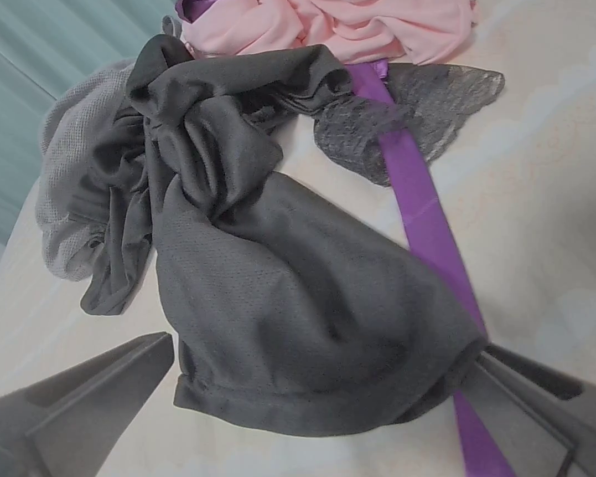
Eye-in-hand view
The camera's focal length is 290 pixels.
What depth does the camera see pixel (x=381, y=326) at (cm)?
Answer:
9.8 cm.
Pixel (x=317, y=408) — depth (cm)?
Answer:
9.9 cm.
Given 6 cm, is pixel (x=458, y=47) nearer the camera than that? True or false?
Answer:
False.
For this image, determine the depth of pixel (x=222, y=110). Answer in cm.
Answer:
15.8 cm.
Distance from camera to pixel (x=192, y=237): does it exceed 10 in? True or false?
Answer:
False.
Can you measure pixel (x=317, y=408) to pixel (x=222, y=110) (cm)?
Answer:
15.9 cm.
